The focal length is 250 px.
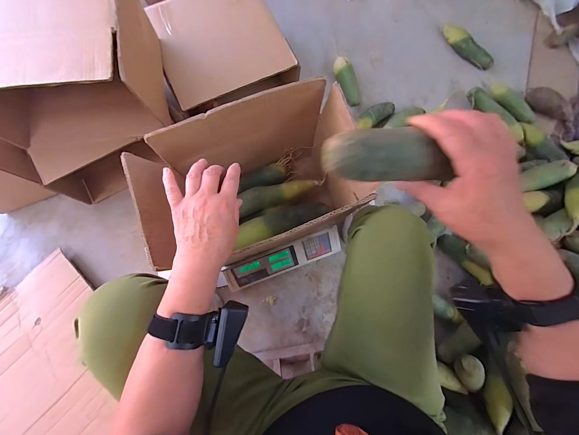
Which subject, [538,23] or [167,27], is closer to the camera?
[167,27]

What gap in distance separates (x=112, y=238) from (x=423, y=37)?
4.344 feet

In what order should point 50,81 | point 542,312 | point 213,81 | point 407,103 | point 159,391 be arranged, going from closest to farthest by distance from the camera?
point 542,312 → point 159,391 → point 50,81 → point 213,81 → point 407,103

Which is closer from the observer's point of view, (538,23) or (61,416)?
(61,416)

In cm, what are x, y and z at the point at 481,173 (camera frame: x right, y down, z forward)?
(16.4, -3.8, 21.5)

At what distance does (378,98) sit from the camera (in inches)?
36.22

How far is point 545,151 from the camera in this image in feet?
2.720

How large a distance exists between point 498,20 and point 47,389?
2.069m

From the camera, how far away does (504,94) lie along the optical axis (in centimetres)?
89.9

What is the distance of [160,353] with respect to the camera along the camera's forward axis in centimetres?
26.4

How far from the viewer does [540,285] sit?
221 mm

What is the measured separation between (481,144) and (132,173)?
1.457 ft

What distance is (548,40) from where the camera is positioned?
1017 mm

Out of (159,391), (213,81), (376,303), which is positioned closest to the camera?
(159,391)

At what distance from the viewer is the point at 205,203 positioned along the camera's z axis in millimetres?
295

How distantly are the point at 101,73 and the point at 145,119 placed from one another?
0.407 ft

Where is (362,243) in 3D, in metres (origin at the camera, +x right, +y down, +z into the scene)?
(0.108, 0.039, 0.373)

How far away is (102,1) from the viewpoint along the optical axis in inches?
18.52

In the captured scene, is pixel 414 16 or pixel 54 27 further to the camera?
pixel 414 16

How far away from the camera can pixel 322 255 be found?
2.436ft

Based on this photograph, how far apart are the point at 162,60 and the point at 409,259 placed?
775mm

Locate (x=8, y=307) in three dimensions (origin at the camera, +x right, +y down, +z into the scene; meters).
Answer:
(-0.810, 0.259, 0.724)

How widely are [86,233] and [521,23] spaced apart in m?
1.850
